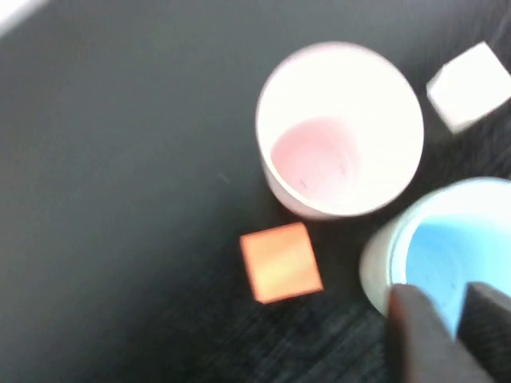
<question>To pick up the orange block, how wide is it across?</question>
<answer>4.3 cm</answer>
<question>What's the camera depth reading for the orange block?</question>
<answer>30.9 cm</answer>
